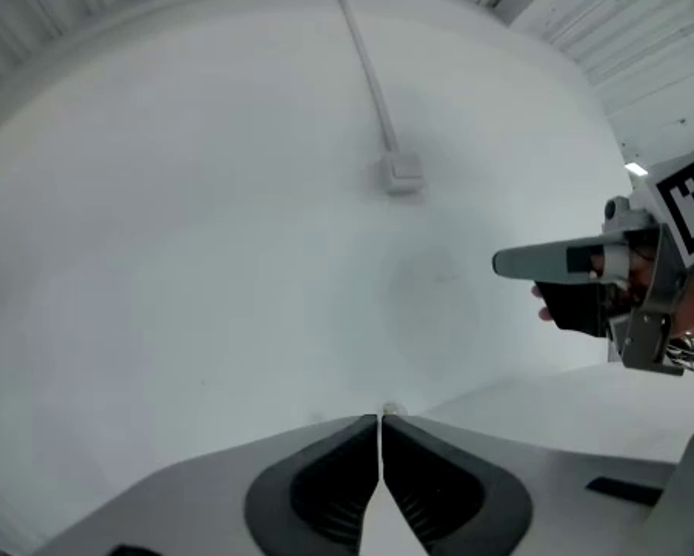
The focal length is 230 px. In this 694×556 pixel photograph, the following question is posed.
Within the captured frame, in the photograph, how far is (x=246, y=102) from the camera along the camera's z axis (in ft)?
1.564

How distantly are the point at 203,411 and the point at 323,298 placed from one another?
350 mm

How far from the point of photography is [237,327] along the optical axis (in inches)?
17.04

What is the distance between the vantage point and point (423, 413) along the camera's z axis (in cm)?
48.0

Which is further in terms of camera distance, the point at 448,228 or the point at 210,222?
the point at 448,228

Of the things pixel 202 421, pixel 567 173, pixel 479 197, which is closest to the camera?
pixel 202 421

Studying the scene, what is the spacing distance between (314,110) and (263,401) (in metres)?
0.659

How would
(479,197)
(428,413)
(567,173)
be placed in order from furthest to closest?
(567,173)
(479,197)
(428,413)

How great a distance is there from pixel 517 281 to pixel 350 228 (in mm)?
498

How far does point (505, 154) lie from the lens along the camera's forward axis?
1.973 ft

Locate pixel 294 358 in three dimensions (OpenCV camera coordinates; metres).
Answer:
(-0.107, 0.159, 0.446)

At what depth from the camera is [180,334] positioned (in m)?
0.411

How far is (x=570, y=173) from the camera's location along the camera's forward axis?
0.677m

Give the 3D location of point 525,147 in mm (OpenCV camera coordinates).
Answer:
(603, -479, 627)

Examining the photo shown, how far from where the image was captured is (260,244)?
456mm

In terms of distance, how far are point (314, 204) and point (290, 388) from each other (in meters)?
0.384

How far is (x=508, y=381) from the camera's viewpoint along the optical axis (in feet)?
1.737

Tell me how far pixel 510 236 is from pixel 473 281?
0.200 meters

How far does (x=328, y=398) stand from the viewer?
0.448 meters

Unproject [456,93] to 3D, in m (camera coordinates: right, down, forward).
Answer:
(0.323, -0.596, 0.592)

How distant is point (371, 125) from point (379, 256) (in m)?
0.331

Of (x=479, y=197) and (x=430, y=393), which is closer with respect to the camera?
(x=430, y=393)
